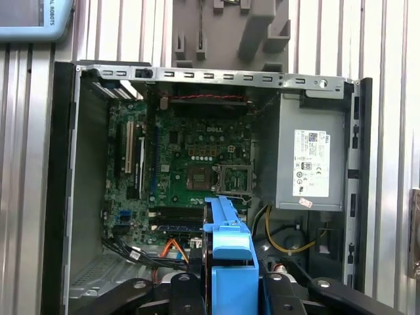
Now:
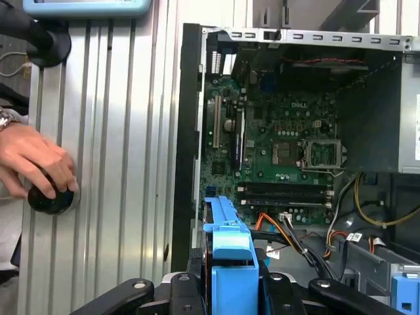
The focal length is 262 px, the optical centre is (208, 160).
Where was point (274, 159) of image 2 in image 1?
[189, 184]
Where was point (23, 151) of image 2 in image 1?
out of view
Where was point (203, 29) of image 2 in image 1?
[77, 66]
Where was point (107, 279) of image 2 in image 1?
[25, 303]
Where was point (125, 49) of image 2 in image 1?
[45, 72]
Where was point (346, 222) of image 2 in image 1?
[263, 246]
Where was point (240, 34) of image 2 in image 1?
[111, 72]
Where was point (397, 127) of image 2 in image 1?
[276, 162]
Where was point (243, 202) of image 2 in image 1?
[153, 228]
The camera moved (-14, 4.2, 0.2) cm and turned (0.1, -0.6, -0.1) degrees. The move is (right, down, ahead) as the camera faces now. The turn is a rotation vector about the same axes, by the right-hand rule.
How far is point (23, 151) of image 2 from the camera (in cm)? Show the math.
Same point in image 1: out of view, so can't triangulate
Depth ≈ 38.7 cm
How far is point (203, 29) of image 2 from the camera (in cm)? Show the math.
Same point in image 1: (77, 66)
Lens distortion: small
Corrected for the turn = (77, 66) rotated by (-0.1, 0.6, 0.1) degrees = (81, 67)
Shift in x = 81 - 203 = -122 px
Pixels from centre = 81 - 208 = -127 px
Depth = (focal length · move right - pixels from centre · move ahead) / shift = (262 · (-14) - (-127) · 0.2) / (-122) = (-3668 - (-25.4)) / (-122) = -3642.6 / (-122) = 29.9 cm
